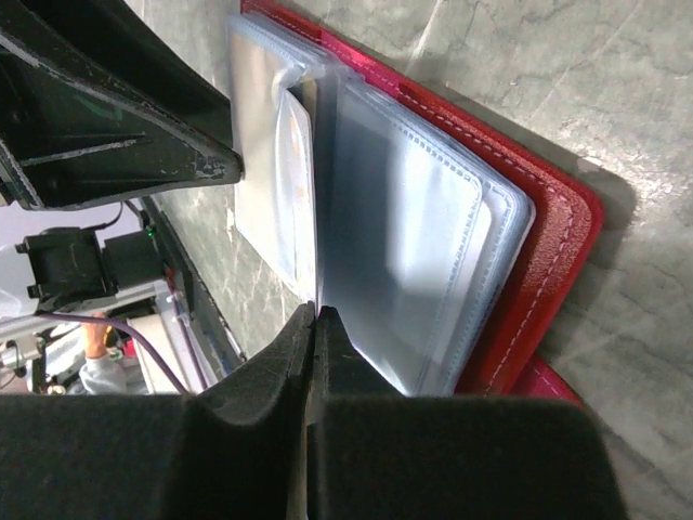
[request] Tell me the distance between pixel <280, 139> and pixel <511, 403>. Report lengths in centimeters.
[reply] 13.6 centimeters.
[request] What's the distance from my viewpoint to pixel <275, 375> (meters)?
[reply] 0.089 meters.
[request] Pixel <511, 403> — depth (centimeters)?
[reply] 3.3 centimeters.
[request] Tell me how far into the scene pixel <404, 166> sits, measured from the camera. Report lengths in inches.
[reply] 4.5 inches.
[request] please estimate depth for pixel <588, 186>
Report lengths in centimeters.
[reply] 8.5 centimeters.
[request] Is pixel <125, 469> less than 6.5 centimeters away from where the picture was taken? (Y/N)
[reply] Y.
